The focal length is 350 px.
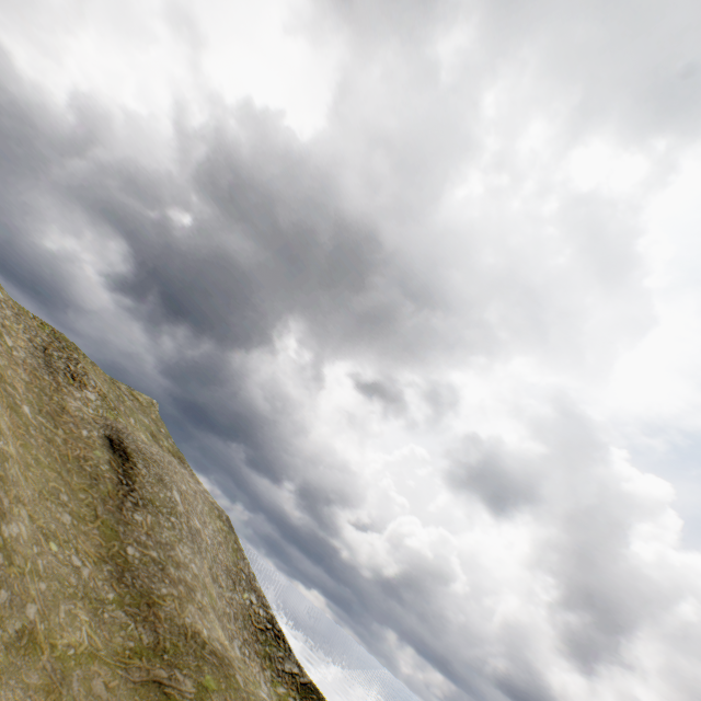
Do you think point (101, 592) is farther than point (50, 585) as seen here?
Yes

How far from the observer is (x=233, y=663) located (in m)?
22.4

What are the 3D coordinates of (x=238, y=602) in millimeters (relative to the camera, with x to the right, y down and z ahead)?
(-12192, 27417, 38062)

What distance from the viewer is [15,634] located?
12594 mm

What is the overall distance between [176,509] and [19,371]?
1717 cm

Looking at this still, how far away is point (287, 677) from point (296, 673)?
143cm

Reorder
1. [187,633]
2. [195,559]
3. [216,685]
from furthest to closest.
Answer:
[195,559]
[187,633]
[216,685]

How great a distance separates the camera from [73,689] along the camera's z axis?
13.4m

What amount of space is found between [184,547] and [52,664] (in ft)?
56.1

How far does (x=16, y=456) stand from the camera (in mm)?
18984

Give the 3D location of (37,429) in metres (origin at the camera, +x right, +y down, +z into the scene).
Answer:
(-21.65, 5.50, 24.27)

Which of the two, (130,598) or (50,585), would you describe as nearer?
(50,585)

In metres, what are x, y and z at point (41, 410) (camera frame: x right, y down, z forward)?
(-23.57, 4.55, 26.70)

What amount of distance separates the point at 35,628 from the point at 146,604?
324 inches

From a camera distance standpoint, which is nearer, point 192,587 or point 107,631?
point 107,631

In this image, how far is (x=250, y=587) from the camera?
42.8 m

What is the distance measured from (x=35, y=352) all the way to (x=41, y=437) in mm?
13464

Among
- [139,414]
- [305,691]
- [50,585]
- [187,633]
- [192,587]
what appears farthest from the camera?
[139,414]

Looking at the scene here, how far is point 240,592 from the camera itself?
132 feet

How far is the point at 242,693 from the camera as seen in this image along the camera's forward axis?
20.0 meters

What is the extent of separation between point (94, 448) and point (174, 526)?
9.50 m

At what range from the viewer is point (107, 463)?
29.5 meters

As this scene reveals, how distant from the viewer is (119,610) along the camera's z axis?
1916cm
